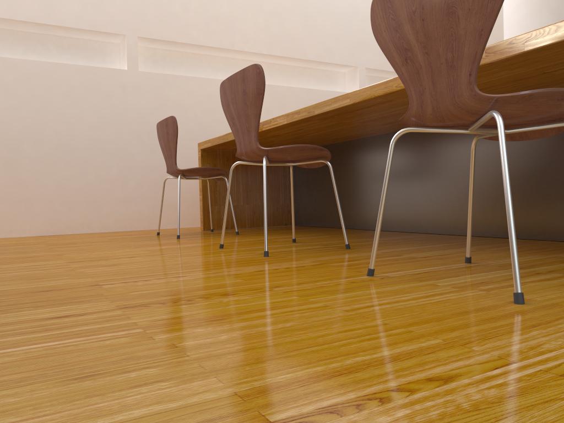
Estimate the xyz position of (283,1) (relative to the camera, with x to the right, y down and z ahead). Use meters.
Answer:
(0.01, -1.86, 4.32)

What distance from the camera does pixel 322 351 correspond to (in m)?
0.64

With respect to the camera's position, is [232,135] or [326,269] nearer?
[326,269]

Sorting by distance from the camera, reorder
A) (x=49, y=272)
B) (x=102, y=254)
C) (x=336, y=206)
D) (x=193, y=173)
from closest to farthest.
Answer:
1. (x=49, y=272)
2. (x=102, y=254)
3. (x=193, y=173)
4. (x=336, y=206)

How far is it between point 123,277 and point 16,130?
251cm

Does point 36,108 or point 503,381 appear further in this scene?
point 36,108

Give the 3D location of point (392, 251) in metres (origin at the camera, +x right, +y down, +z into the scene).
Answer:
(0.40, 0.14, 1.75)

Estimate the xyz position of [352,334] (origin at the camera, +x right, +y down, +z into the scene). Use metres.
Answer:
(0.10, 0.18, 0.71)

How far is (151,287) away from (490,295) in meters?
0.75

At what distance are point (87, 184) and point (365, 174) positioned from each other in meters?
1.99

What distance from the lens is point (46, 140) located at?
11.1 ft

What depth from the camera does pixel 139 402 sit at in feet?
1.60

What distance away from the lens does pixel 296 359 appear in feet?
1.99

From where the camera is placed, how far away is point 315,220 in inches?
136

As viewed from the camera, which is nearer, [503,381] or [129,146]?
[503,381]

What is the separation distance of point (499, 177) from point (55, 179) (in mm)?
2843

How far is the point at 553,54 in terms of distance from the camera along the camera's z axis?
4.20 ft

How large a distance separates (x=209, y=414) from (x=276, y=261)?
3.65ft

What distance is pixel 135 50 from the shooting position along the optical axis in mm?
3691

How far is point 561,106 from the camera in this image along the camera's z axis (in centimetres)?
100

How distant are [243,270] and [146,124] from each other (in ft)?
8.71

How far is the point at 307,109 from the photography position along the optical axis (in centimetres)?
215

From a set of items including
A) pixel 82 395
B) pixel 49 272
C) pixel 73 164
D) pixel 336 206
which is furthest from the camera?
pixel 73 164
